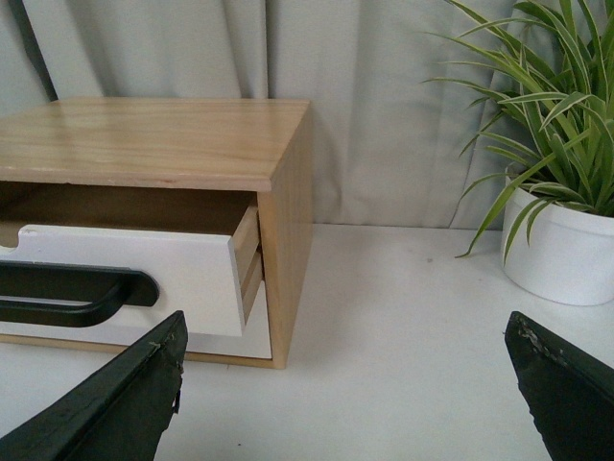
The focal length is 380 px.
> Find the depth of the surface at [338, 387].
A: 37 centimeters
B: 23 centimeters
A
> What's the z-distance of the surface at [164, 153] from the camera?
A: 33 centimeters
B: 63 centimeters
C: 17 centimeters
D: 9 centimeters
A
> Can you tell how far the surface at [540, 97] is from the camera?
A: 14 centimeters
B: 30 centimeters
B
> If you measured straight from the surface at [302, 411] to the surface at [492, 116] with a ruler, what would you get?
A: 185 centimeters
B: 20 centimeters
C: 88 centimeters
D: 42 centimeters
D
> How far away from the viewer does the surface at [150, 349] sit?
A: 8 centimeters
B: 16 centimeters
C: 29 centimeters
A
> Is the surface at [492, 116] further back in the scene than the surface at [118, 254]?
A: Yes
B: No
A
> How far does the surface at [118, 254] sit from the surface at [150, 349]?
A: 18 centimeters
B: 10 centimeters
A
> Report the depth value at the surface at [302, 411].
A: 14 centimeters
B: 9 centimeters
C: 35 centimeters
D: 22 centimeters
C
